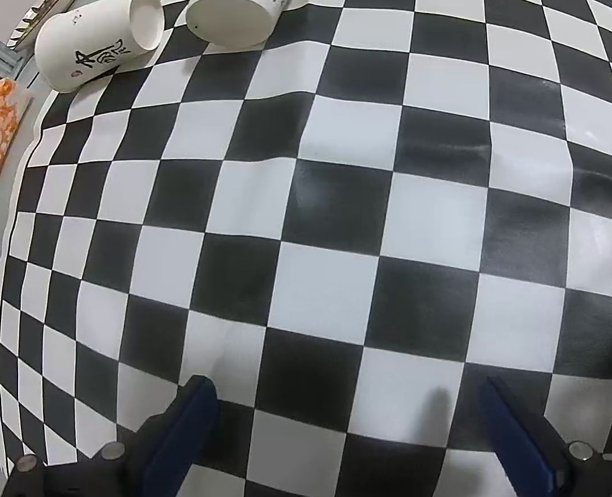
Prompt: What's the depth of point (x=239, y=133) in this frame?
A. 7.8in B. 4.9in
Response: A

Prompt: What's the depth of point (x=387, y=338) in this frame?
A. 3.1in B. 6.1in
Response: B

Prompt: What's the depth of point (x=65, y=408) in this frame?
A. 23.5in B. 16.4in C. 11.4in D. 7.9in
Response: D

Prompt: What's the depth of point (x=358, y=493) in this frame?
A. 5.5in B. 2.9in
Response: A

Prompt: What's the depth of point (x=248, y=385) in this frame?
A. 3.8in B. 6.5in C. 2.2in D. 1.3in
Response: B

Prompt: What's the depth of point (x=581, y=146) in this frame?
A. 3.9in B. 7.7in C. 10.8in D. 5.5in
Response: D

